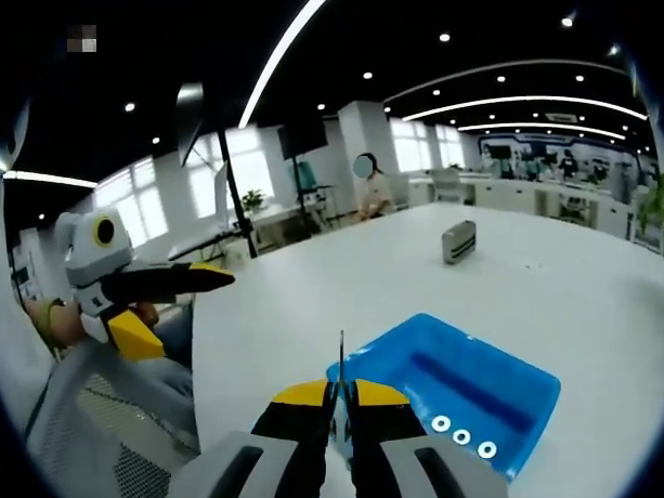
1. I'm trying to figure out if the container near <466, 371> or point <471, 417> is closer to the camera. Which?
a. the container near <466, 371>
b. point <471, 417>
b.
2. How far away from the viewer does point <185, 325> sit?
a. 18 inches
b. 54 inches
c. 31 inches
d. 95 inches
c.
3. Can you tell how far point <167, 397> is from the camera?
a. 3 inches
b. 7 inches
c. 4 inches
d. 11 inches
b.
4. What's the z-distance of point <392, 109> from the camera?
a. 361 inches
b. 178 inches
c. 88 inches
b.
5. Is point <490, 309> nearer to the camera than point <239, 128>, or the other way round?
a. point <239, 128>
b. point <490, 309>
b.
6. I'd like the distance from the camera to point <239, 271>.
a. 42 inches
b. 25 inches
b.
